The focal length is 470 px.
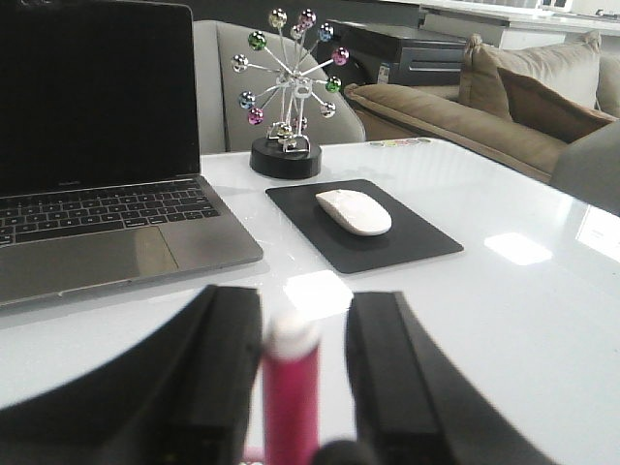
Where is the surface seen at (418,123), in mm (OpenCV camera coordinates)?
(328, -265, 1445)

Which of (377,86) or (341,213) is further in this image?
(377,86)

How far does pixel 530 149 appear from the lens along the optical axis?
122.2 centimetres

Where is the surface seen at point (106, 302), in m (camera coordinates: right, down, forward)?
(-0.166, 0.075, 0.388)

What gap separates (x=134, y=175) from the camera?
1.897ft

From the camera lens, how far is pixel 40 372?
12.57 inches

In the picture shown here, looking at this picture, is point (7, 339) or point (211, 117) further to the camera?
point (211, 117)

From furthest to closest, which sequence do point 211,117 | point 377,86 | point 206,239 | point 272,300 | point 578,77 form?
point 578,77, point 377,86, point 211,117, point 206,239, point 272,300

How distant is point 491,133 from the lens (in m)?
1.305

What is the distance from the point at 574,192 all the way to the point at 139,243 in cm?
74.9

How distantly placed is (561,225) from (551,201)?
0.263 ft

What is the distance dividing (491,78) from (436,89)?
321 mm

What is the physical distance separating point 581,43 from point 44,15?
2038mm

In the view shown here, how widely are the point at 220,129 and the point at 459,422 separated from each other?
2.814 ft

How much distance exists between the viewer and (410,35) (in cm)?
187.1

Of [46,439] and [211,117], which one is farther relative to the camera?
[211,117]

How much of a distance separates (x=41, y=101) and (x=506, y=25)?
1.877 m

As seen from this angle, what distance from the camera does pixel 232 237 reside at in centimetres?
48.5

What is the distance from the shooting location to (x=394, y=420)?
0.072 metres

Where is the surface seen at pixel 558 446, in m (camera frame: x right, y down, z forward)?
(0.162, 0.154, 0.313)

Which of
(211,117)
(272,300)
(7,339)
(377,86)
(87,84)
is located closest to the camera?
(7,339)

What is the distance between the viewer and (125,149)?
0.565m

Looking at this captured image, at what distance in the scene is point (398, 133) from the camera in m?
1.512
